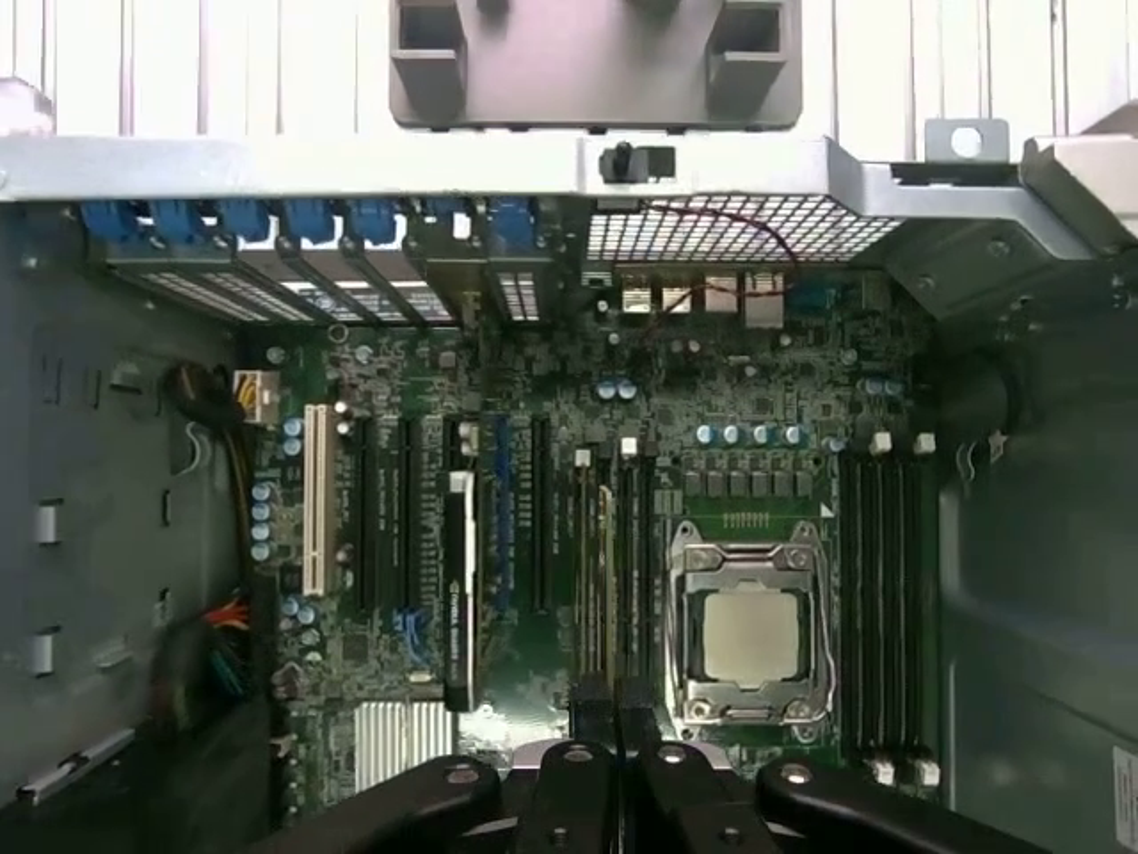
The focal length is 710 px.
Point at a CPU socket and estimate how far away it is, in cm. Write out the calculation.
Location: (749, 609)
Opposite edges: (747, 544), (750, 723)
Size in pixels = √((750 - 747)² + (723 - 544)²) = 179 px
Actual size ≈ 8.2 cm
Depth = focal length × actual size / size in pixels = 710 × 8.2 / 179 = 32.5 cm
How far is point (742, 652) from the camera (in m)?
0.32
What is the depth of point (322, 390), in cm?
33.1
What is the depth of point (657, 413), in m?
0.33
